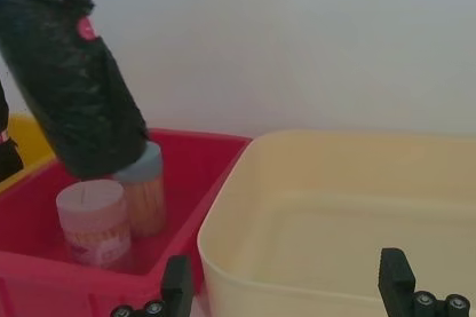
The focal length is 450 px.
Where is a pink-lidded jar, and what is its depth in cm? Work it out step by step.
Location: (93, 206)
Edge pixels: (63, 230), (128, 219)
Size in pixels = √((128 − 63)² + (230 − 219)²) = 66 px
Real size ≈ 4.7 cm
Depth = focal length × real size ÷ size in pixels = 450 × 4.7 ÷ 66 = 32.0 cm
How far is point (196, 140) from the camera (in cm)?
48.8
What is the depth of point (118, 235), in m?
0.347
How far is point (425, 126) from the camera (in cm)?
50.6
